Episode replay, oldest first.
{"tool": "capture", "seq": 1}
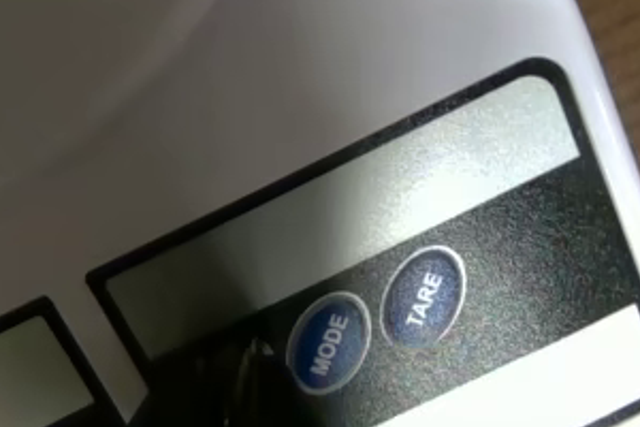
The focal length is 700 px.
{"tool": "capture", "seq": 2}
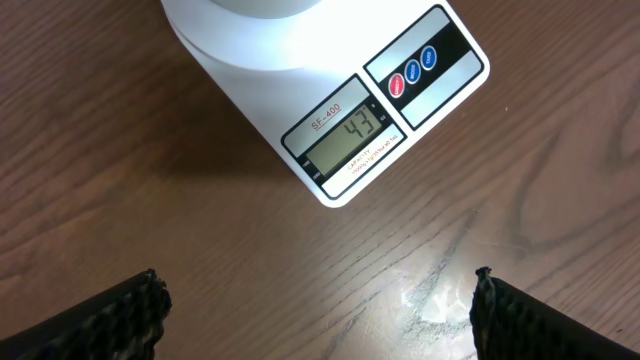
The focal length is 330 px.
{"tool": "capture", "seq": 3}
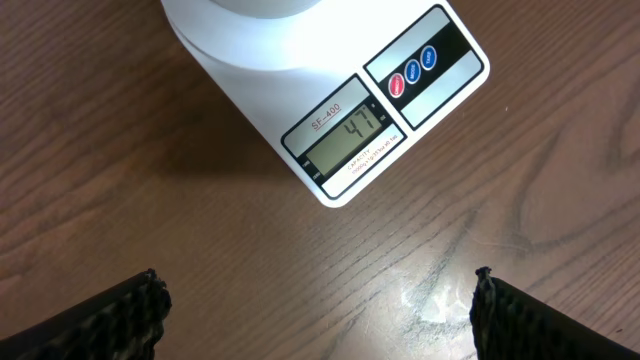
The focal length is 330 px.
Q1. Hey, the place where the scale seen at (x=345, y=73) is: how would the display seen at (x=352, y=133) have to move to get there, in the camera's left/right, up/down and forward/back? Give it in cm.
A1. left: 0.5 / up: 3.9 / back: 0.4

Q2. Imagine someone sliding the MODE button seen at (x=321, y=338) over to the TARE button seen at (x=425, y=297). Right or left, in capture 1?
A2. right

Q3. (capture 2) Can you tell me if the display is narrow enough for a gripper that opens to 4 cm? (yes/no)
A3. yes

